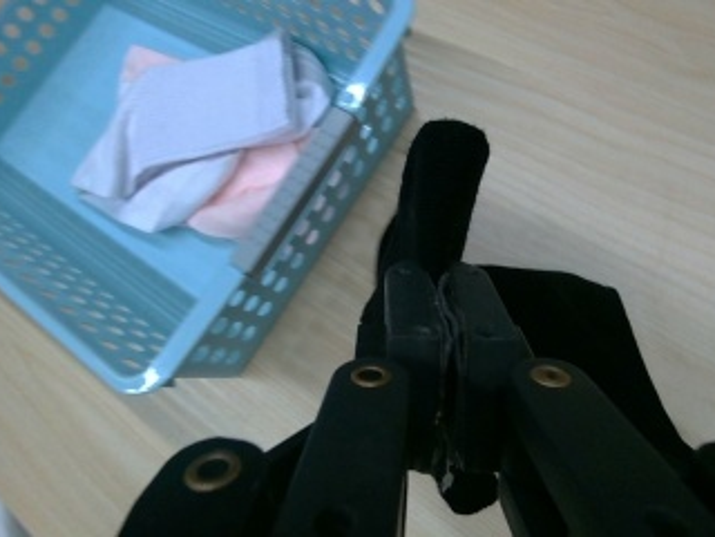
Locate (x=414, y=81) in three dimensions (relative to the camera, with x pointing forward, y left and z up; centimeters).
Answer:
(29.5, -3.5, 11.4)

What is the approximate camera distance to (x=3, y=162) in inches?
14.42

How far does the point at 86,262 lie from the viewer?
0.319 metres

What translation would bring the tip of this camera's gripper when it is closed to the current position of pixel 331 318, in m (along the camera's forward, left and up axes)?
(0.158, 0.030, -0.021)

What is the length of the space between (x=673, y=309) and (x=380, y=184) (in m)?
0.166

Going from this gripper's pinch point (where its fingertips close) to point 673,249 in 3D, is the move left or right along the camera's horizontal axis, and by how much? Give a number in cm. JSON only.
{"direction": "right", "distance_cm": 14.1}

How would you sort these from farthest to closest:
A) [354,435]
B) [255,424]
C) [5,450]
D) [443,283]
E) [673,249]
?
[5,450]
[255,424]
[673,249]
[443,283]
[354,435]

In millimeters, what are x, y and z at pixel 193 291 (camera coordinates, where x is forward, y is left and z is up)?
(295, 97, -14)

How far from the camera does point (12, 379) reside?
0.315 metres

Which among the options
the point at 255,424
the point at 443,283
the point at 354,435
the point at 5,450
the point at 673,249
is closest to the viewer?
the point at 354,435

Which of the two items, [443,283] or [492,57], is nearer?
[443,283]

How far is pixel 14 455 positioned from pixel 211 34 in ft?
0.966

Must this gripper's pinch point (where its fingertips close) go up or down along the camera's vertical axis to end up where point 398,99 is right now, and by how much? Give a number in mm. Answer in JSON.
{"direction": "up", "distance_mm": 98}

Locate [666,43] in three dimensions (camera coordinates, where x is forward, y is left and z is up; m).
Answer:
(0.258, -0.173, 0.126)

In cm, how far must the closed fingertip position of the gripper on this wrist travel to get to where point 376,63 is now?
13.3

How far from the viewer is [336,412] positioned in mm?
64

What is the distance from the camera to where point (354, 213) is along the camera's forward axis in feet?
0.927

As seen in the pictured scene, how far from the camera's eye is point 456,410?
8.0 cm

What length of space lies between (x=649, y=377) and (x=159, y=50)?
0.373 meters

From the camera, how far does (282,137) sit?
0.936ft

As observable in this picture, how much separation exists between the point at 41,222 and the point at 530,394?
365mm

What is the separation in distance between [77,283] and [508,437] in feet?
0.883

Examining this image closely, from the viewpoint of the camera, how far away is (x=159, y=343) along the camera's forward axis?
0.857 ft

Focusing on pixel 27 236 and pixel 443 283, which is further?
pixel 27 236

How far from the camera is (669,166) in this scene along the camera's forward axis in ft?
0.792
